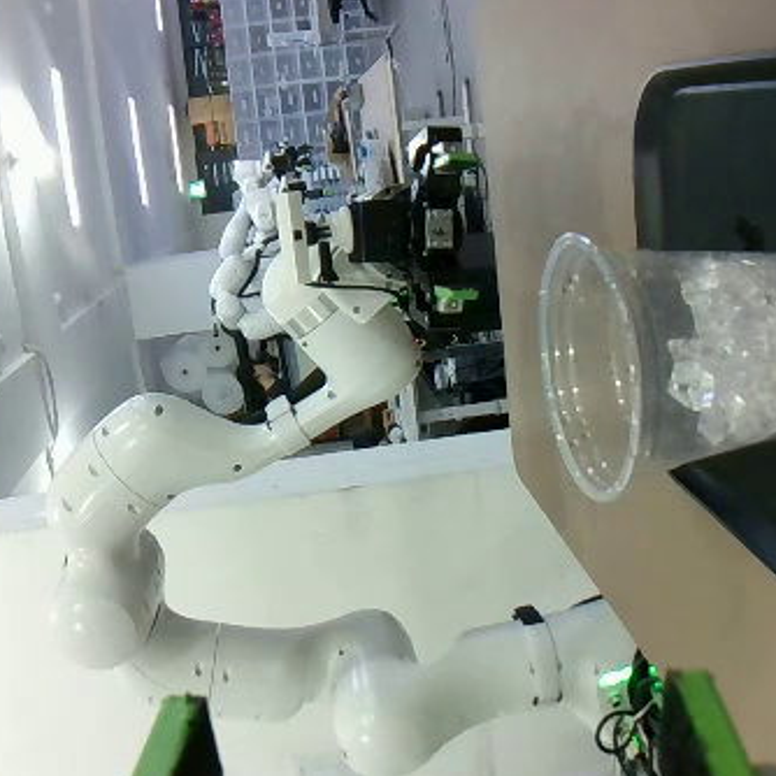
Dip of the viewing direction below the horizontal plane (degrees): 5
